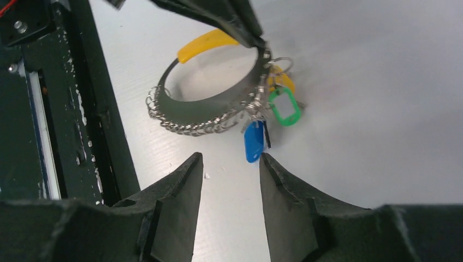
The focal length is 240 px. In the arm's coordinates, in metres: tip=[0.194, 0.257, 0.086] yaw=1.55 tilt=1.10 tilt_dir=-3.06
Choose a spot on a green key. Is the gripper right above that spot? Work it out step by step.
Green key: at (285, 107)
Spot straight below the gripper: (246, 165)
Error right in the image ≈ 0.039 m
Error up in the image ≈ 0.050 m
Image right, in the arm's axes = (cos(yaw), sin(yaw)) = (cos(1.55), sin(1.55)) = (0.021, 1.000)
Image up, in the arm's axes = (-sin(yaw), cos(yaw)) = (-1.000, 0.021)
Move = error right × image right + error up × image up = 0.039 × (0.021, 1.000) + 0.050 × (-1.000, 0.021) = (-0.049, 0.040) m
New position = tip + move = (0.194, 0.257) + (-0.049, 0.040) = (0.145, 0.297) m
Distance to move = √((-0.049)² + 0.040²) = 0.063 m
Lined up (within 0.02 m)? 0.063 ≥ 0.02, so no
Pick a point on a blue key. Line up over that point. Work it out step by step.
Blue key: at (253, 142)
Spot straight below the gripper: (246, 165)
Error right in the image ≈ 0.009 m
Error up in the image ≈ 0.019 m
Image right, in the arm's axes = (cos(yaw), sin(yaw)) = (cos(1.55), sin(1.55)) = (0.021, 1.000)
Image up, in the arm's axes = (-sin(yaw), cos(yaw)) = (-1.000, 0.021)
Move = error right × image right + error up × image up = 0.009 × (0.021, 1.000) + 0.019 × (-1.000, 0.021) = (-0.019, 0.009) m
New position = tip + move = (0.194, 0.257) + (-0.019, 0.009) = (0.175, 0.266) m
Distance to move = √((-0.019)² + 0.009²) = 0.021 m
Lined up before moving (within 0.02 m)? 0.021 ≥ 0.02, so no
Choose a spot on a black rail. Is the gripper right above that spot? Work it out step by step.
Black rail: at (54, 109)
Spot straight below the gripper: (246, 165)
Error right in the image ≈ -0.224 m
Error up in the image ≈ 0.067 m
Image right, in the arm's axes = (cos(yaw), sin(yaw)) = (cos(1.55), sin(1.55)) = (0.021, 1.000)
Image up, in the arm's axes = (-sin(yaw), cos(yaw)) = (-1.000, 0.021)
Move = error right × image right + error up × image up = -0.224 × (0.021, 1.000) + 0.067 × (-1.000, 0.021) = (-0.072, -0.223) m
New position = tip + move = (0.194, 0.257) + (-0.072, -0.223) = (0.122, 0.034) m
Distance to move = √((-0.072)² + (-0.223)²) = 0.234 m
Lined up (within 0.02 m)? 0.234 ≥ 0.02, so no
